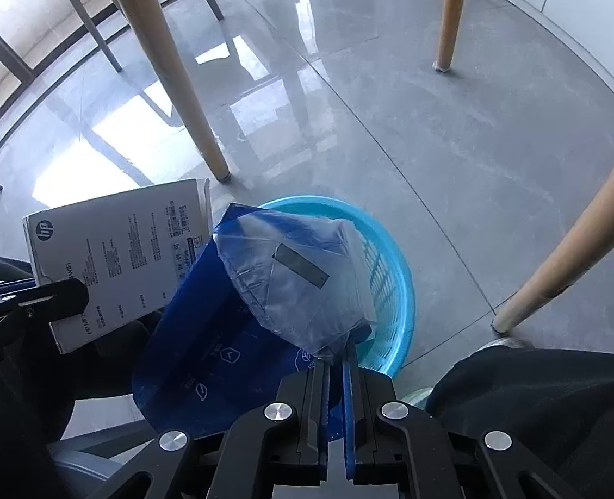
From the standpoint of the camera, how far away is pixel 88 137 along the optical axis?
3.113 feet

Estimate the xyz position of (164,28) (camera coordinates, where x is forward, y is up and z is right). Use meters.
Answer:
(0.339, 0.290, -0.191)

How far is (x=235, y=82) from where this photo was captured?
865 mm

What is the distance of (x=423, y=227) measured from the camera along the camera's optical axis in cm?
63.4

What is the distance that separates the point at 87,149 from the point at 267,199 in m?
0.736

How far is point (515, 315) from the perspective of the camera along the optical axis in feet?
1.430

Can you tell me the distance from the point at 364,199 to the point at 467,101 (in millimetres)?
388

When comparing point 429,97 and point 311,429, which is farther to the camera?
point 429,97

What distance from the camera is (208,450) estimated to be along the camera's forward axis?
0.241ft

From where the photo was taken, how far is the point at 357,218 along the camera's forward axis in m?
0.394

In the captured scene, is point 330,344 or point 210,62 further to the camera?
point 210,62

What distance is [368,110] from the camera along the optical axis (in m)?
0.748

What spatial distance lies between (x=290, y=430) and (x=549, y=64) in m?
1.161

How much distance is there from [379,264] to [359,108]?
48.6 centimetres

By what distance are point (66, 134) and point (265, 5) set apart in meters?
0.895

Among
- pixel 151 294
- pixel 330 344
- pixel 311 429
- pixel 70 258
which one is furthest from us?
pixel 151 294

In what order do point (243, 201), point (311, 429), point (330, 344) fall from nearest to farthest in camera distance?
point (311, 429), point (330, 344), point (243, 201)

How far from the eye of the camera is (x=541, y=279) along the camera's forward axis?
0.325m

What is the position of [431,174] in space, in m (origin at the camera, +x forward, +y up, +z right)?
(0.666, 0.163, 0.262)

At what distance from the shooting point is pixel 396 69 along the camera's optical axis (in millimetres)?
779

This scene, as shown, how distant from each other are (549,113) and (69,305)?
3.280 ft

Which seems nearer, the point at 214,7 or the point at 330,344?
the point at 330,344

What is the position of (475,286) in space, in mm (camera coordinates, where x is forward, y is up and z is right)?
(577, -69, 318)
